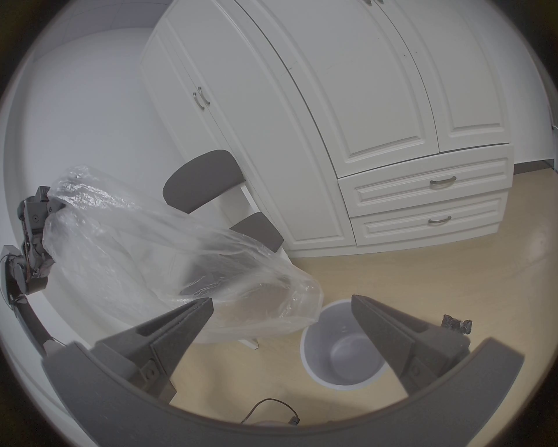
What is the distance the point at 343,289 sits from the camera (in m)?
0.64

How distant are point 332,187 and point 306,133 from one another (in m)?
0.24

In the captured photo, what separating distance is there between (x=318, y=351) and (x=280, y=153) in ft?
2.37

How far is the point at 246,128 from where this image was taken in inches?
22.46

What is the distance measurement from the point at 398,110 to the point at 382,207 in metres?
0.36

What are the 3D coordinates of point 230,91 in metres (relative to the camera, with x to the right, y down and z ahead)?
(-0.203, -0.551, 0.484)

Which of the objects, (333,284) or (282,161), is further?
(333,284)

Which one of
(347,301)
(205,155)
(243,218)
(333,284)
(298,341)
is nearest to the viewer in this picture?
(347,301)

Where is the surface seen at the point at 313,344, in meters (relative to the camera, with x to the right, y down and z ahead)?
(0.097, 0.339, 0.349)

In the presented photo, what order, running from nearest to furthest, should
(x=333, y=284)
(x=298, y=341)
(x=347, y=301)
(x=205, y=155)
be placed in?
1. (x=347, y=301)
2. (x=298, y=341)
3. (x=205, y=155)
4. (x=333, y=284)

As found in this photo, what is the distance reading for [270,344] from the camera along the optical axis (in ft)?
1.85

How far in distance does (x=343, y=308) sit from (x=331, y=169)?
48.1 centimetres

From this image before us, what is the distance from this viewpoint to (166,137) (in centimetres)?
74.9

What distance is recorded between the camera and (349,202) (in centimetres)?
58.5

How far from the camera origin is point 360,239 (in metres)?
0.68

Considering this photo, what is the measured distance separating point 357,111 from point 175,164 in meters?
1.02

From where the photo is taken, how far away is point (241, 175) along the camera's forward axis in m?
0.67

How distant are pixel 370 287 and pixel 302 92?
81.3 cm

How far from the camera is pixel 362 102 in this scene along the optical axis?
359mm

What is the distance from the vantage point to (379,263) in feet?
2.11

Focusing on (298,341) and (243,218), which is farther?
(243,218)

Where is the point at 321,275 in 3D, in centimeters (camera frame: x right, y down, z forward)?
(22.9, 27.7, 77.0)

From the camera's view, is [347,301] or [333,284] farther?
[333,284]
